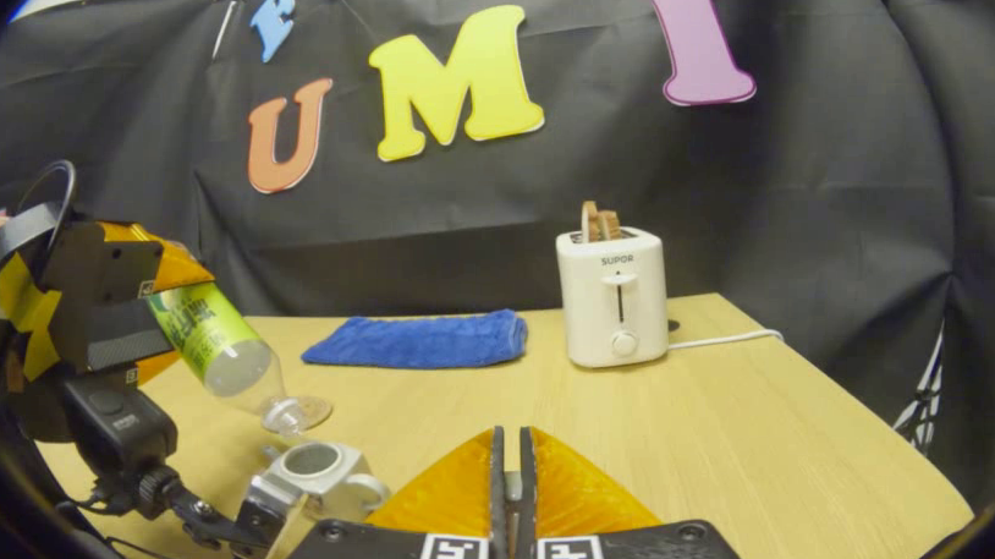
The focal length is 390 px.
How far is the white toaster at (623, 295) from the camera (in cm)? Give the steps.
True size ~ 12.0 cm
Edge pixels: (562, 301), (665, 292)
Size in the image = sqrt((665 - 562)**2 + (301 - 292)**2) = 103 px
Depth = focal length * true size / size in the image = 390 * 12.0 / 103 = 45.4 cm
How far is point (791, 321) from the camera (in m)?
0.549
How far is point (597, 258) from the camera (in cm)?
42.0
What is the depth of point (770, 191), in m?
0.532
